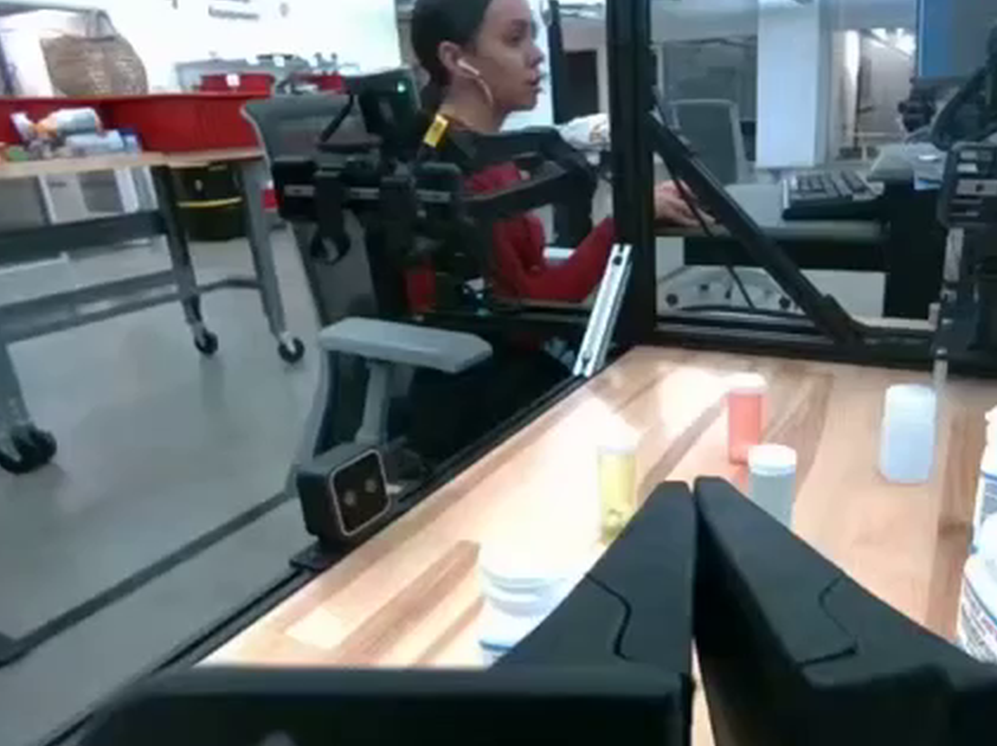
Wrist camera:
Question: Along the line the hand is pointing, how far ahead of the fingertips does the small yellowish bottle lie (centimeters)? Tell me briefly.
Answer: About 31.9 cm, forward only.

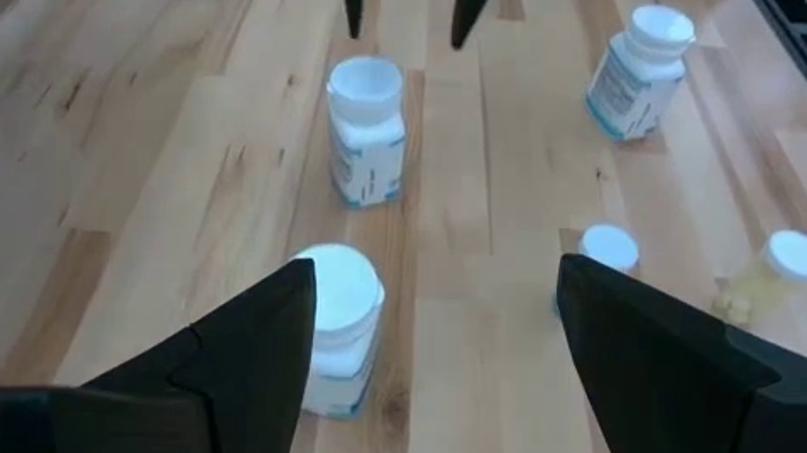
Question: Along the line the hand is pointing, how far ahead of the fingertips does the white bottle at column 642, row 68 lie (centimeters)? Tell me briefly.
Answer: About 26.5 cm, forward only.

